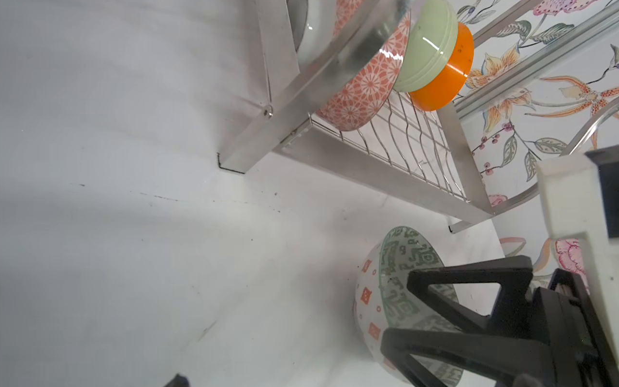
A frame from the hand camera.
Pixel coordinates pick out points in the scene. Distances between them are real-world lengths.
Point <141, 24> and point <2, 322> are 181 millimetres apart.
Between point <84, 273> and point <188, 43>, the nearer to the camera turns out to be point <84, 273>.
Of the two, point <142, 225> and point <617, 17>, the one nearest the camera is point <142, 225>.
